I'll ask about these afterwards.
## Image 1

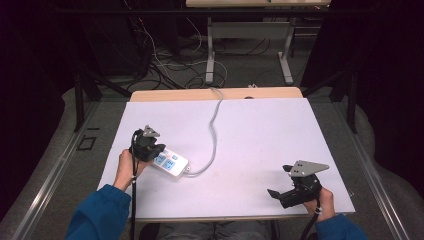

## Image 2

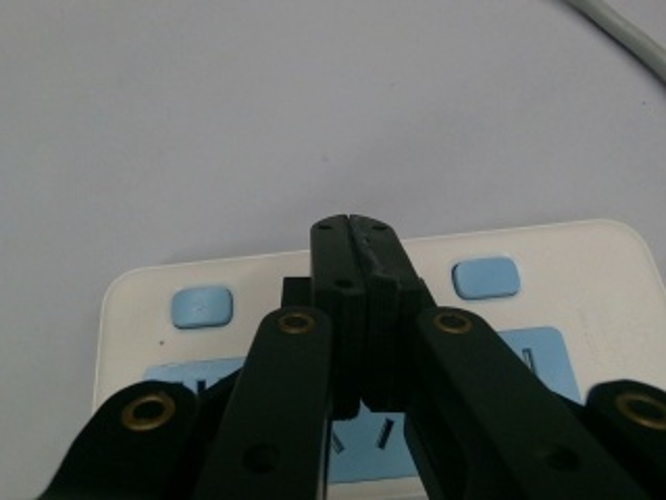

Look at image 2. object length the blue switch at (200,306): 18 millimeters
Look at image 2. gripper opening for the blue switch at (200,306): 12 millimeters
